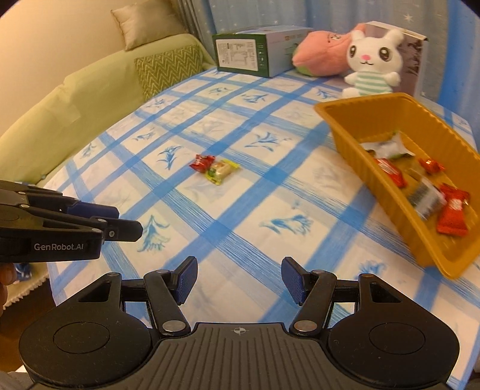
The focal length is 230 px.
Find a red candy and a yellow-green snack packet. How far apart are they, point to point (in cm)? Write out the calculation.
Red candy: at (202, 162), depth: about 31.6 cm
Yellow-green snack packet: at (223, 171), depth: about 30.4 cm
Gap in the image plane: about 3.4 cm
Depth gap = 31.6 - 30.4 = 1.2 cm
Straight-line distance = sqrt(gap in the image plane^2 + depth gap^2) = sqrt(3.4^2 + 1.2^2) = 3.6 cm
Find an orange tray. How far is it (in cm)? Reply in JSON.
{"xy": [354, 140], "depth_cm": 22.2}
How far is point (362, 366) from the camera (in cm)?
3.8
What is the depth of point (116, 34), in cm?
100.5
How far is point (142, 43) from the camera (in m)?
1.05
